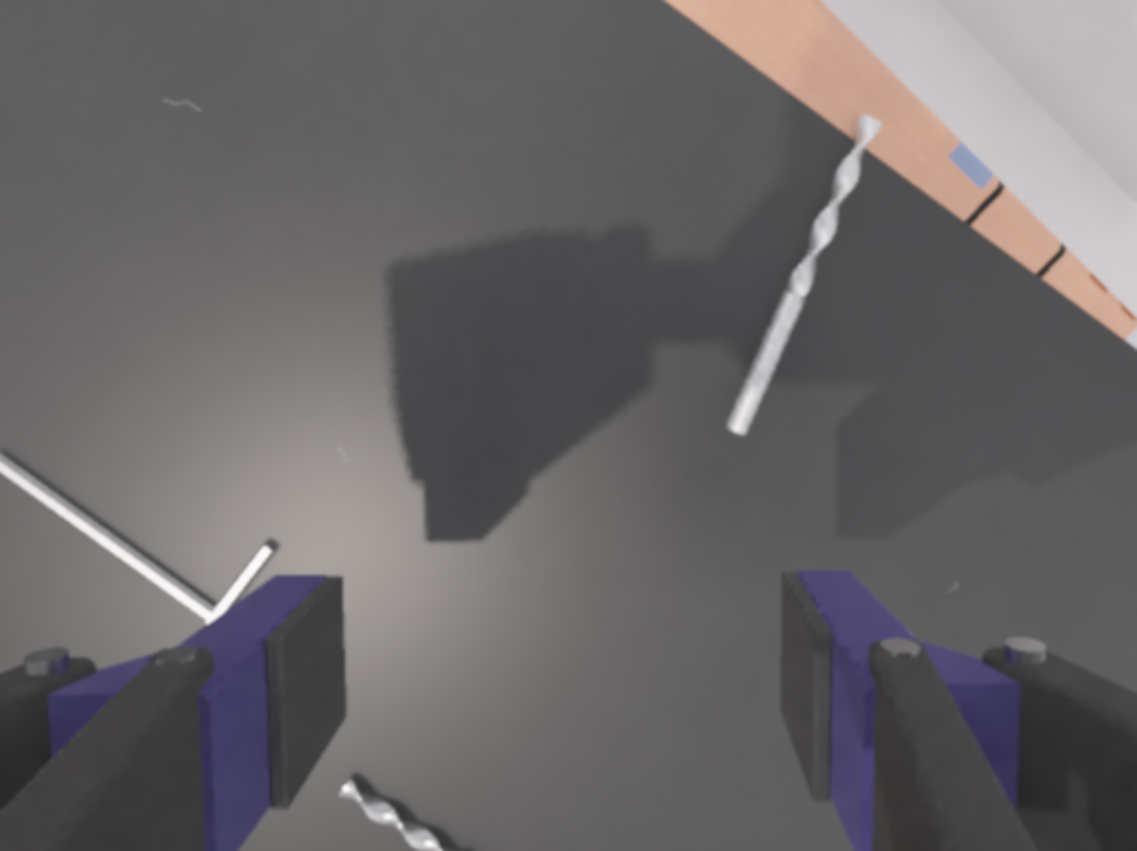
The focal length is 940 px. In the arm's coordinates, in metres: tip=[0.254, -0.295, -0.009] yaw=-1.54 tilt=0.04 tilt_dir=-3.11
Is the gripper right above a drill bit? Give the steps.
Drill bit: pixel (431, 845)
Spot straight below the gripper: (577, 553)
Offset right in the image: about -0.032 m
Offset up in the image: about -0.063 m
Image right, in the arm's axes = (cos(yaw), sin(yaw)) = (cos(-1.54), sin(-1.54)) = (0.031, -1.000)
Image up, in the arm's axes = (-sin(yaw), cos(yaw)) = (1.000, 0.031)
Move = offset right * image right + offset up * image up = -0.032 * (0.031, -1.000) + (-0.063) * (1.000, 0.031) = (-0.064, 0.030) m
Goal = tip + move = (0.254, -0.295) + (-0.064, 0.030) = (0.190, -0.265) m
Distance to move = sqrt((-0.064)^2 + 0.030^2) = 0.071 m
Lined up (within 0.02 m)? 0.071 >= 0.02, so no
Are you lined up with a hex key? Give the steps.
Hex key: pixel (132, 553)
Spot straight below the gripper: (577, 553)
Offset right in the image: about -0.092 m
Offset up in the image: about 0.001 m
Image right, in the arm's axes = (cos(yaw), sin(yaw)) = (cos(-1.54), sin(-1.54)) = (0.031, -1.000)
Image up, in the arm's axes = (-sin(yaw), cos(yaw)) = (1.000, 0.031)
Move = offset right * image right + offset up * image up = -0.092 * (0.031, -1.000) + 0.001 * (1.000, 0.031) = (-0.002, 0.092) m
Goal = tip + move = (0.254, -0.295) + (-0.002, 0.092) = (0.252, -0.203) m
Distance to move = sqrt((-0.002)^2 + 0.092^2) = 0.092 m
Lined up (within 0.02 m)? 0.092 >= 0.02, so no
